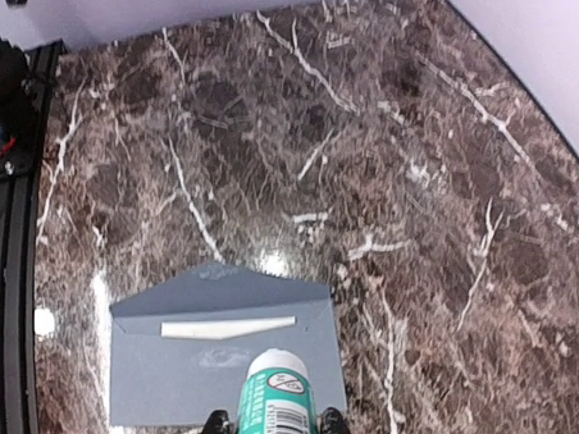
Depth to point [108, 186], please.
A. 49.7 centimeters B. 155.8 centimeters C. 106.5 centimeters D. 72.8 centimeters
A
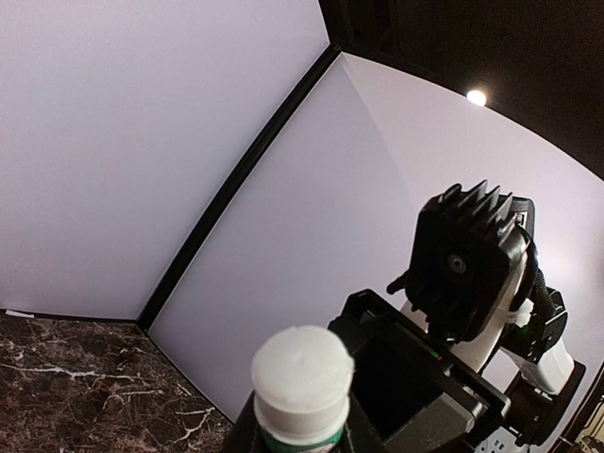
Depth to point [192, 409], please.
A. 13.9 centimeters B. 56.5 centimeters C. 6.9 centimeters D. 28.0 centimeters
B
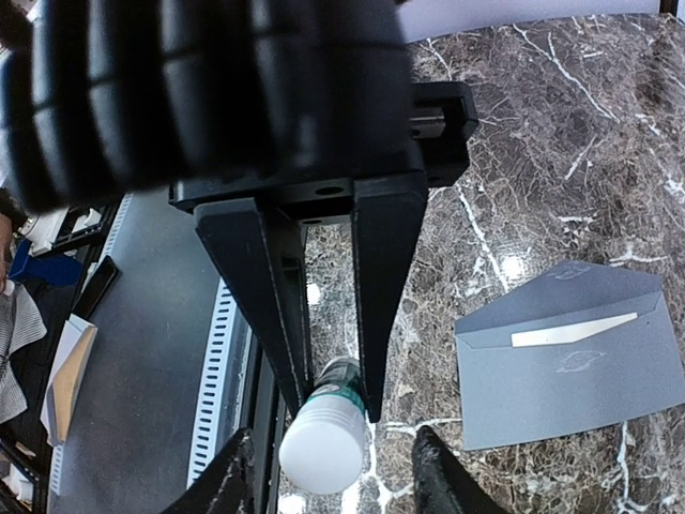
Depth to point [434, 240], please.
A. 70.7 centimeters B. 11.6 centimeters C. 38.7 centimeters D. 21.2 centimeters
C
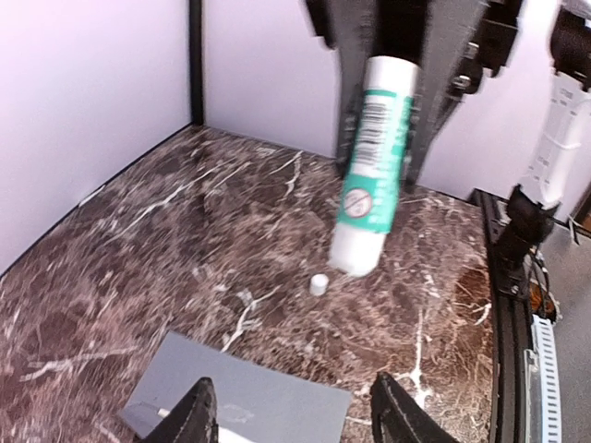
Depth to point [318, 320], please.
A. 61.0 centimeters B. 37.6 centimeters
B
